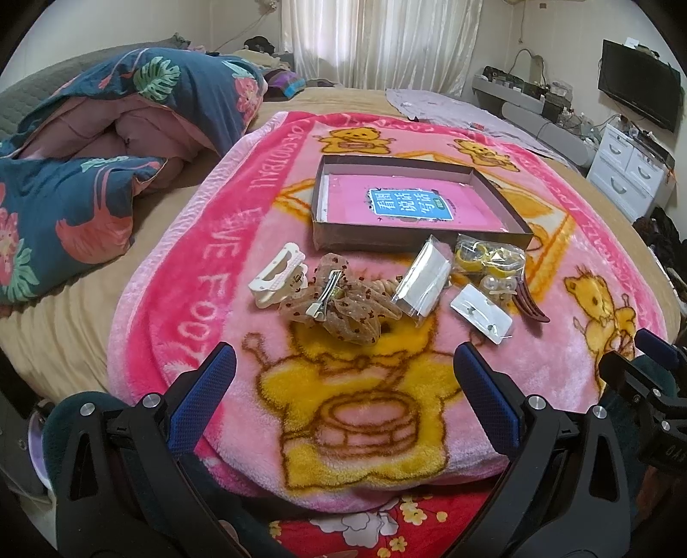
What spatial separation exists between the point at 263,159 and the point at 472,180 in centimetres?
43.6

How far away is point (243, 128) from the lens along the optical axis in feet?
1.734

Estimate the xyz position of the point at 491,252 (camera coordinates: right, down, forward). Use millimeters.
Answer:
(162, -23, 254)

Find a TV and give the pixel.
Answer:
(640,85)

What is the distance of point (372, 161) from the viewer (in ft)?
1.492

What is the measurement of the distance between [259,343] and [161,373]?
0.336 ft

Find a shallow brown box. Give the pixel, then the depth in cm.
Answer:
(387,237), 29.8 cm

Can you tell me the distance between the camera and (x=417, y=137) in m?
0.664

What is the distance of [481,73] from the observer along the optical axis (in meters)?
2.088

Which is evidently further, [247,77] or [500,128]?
[500,128]

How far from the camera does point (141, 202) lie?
0.431m

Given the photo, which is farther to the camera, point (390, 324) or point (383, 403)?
point (390, 324)

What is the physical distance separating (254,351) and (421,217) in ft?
0.949

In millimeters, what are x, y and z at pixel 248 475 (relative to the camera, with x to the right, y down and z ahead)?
(-77, 165, 159)

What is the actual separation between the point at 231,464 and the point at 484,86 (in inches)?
131.19

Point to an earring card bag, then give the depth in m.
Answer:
(481, 312), 0.234 m

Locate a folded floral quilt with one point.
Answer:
(107, 162)

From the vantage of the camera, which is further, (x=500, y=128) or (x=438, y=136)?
(x=500, y=128)

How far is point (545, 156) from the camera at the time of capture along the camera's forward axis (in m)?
0.780

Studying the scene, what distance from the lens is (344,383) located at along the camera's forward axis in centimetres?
20.2

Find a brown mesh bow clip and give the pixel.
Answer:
(339, 302)

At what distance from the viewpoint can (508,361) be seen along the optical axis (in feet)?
0.689

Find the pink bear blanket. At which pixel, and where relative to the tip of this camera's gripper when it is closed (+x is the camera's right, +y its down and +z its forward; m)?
[357, 412], offset (0.012, 0.077, 0.062)
